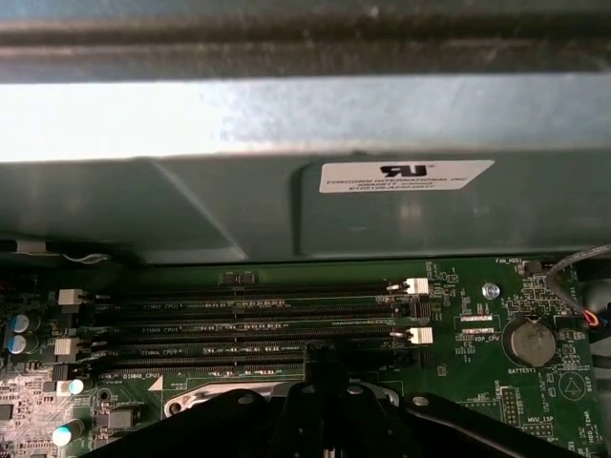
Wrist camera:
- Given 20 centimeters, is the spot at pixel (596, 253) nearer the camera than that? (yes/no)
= Yes.
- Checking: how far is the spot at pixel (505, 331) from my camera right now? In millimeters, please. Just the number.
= 176
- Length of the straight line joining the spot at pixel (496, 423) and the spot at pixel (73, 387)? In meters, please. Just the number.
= 0.164
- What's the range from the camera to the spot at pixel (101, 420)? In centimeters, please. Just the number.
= 16.7
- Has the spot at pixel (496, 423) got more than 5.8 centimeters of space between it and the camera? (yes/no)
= Yes.
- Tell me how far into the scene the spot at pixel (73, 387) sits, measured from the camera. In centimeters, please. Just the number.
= 16.2
